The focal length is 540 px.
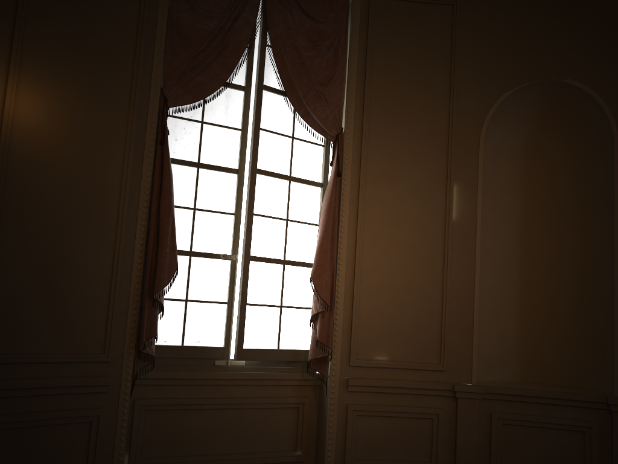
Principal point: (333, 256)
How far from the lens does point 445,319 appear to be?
3851 mm

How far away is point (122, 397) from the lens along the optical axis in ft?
10.4

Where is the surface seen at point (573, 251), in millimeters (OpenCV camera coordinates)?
(1854, -40, 4147)

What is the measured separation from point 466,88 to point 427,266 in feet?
4.57

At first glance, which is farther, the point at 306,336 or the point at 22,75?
the point at 306,336

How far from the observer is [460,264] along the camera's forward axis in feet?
12.8

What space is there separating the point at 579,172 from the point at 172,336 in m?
3.28

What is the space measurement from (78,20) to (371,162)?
206 cm

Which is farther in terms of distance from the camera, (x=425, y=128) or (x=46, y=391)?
(x=425, y=128)

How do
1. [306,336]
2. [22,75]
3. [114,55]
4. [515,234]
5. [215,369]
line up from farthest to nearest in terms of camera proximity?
[515,234]
[306,336]
[215,369]
[114,55]
[22,75]

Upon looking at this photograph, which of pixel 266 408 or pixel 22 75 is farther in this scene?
pixel 266 408

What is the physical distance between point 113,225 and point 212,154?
918mm

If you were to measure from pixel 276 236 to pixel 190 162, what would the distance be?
2.57 ft

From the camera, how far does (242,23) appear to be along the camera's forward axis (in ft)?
12.2

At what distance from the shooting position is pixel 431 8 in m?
4.12

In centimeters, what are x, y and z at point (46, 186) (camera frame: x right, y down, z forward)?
(-158, -39, 295)

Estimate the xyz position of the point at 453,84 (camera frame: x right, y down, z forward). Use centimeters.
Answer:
(91, -130, 405)

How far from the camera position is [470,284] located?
3.89m

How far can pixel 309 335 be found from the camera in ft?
13.0

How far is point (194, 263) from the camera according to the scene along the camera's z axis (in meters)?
3.67

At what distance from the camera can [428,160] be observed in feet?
13.1

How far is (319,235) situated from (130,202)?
1259 millimetres

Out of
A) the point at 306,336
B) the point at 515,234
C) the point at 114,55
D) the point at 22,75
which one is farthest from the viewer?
the point at 515,234
